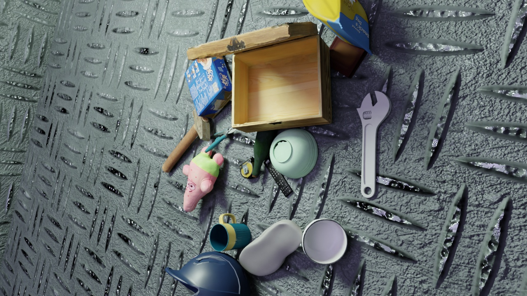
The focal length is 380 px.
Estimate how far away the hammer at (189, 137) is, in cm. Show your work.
Edge pixels: (200, 116), (168, 172)
True span across the view ≈ 24.3 cm
Span in the image = √((200 - 168)² + (172 - 116)²) = 64 px
Distance from the camera = focal length · true span / span in the image = 380 · 24.3 / 64 = 144.3 cm
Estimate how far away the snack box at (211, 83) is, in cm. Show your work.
Edge pixels: (209, 57), (208, 117)
True span across the view ≈ 21.5 cm
Span in the image = √((209 - 208)² + (117 - 57)²) = 60 px
Distance from the camera = focal length · true span / span in the image = 380 · 21.5 / 60 = 136.2 cm
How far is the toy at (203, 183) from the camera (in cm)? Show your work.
Edge pixels: (211, 150), (185, 211)
True span across the view ≈ 22.9 cm
Span in the image = √((211 - 185)² + (211 - 150)²) = 66 px
Distance from the camera = focal length · true span / span in the image = 380 · 22.9 / 66 = 131.8 cm
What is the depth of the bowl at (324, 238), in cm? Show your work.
Edge pixels: (301, 241), (347, 241)
True span across the view ≈ 11.8 cm
Span in the image = 347 - 301 = 46 px
Distance from the camera = focal length · true span / span in the image = 380 · 11.8 / 46 = 97.5 cm
